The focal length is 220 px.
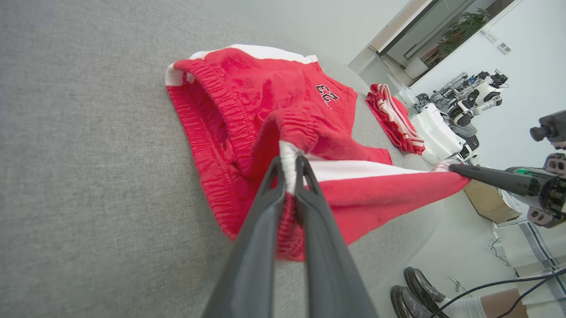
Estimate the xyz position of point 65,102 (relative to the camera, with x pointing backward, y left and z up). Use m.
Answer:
(-0.123, 0.129, 0.030)

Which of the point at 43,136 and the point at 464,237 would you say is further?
the point at 464,237

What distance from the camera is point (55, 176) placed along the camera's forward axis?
104mm

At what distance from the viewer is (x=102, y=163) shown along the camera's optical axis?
0.392 feet

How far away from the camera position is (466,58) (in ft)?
10.465

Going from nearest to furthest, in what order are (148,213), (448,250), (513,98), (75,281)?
(75,281) → (148,213) → (448,250) → (513,98)

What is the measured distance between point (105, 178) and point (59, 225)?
0.096 ft

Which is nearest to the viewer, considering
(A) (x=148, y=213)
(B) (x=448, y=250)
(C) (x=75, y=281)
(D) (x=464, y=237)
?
(C) (x=75, y=281)

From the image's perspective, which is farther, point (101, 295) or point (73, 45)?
point (73, 45)

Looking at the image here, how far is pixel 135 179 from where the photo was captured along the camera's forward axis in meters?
0.126

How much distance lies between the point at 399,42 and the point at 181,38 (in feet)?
17.087

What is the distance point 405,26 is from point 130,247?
4888 mm

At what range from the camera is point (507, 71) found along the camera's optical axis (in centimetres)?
283.7

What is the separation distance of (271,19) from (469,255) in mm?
1825

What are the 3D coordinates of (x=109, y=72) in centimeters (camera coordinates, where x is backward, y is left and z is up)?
(-14.9, 12.3, 5.7)

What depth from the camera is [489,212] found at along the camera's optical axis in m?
2.006

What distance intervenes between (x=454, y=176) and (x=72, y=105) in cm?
36.9

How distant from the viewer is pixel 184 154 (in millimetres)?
151

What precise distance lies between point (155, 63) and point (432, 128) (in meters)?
2.139

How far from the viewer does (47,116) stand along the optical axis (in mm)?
114

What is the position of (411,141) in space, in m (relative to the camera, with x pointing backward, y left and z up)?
(-0.442, -0.266, 0.023)

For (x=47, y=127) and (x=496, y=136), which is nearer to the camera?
(x=47, y=127)

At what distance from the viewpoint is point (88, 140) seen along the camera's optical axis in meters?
0.121
